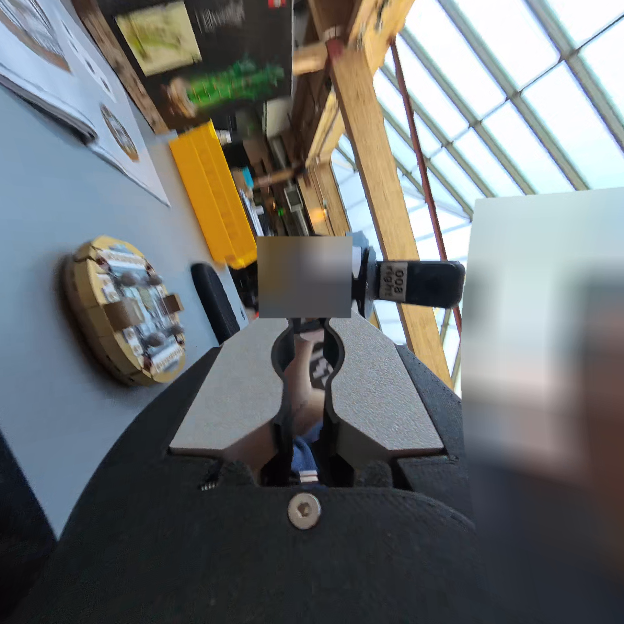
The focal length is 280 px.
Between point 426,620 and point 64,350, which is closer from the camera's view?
point 426,620

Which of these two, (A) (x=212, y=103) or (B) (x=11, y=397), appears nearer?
(B) (x=11, y=397)

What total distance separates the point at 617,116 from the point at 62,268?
18.604ft

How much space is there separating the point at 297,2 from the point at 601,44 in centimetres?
440.5

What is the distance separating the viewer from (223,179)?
0.617 metres

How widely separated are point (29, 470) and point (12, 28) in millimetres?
247

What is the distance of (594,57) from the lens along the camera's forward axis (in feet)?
10.676

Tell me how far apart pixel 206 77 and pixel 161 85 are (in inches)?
2.74

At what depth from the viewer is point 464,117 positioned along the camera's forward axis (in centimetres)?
480.0

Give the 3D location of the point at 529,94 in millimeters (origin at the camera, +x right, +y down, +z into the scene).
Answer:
(3066, -3060, 3963)

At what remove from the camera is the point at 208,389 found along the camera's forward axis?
7.9 cm

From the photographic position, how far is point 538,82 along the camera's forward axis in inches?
148.80

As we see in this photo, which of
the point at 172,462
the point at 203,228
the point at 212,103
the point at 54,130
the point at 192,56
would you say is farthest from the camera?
the point at 203,228

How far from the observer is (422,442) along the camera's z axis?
0.064m

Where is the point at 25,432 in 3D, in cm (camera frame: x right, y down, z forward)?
(-10.5, 4.4, 10.0)

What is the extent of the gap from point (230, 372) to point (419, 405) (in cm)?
5.6

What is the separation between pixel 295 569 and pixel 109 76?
20.64 inches

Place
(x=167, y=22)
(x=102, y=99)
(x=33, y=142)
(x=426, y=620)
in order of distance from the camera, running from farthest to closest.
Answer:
1. (x=167, y=22)
2. (x=102, y=99)
3. (x=33, y=142)
4. (x=426, y=620)

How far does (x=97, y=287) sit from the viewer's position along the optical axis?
144mm

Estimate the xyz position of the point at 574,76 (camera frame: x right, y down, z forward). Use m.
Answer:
(3.170, -2.842, 3.400)

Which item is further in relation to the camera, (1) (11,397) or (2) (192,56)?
(2) (192,56)

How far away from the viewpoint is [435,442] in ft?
0.212

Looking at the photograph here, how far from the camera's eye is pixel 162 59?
0.395m
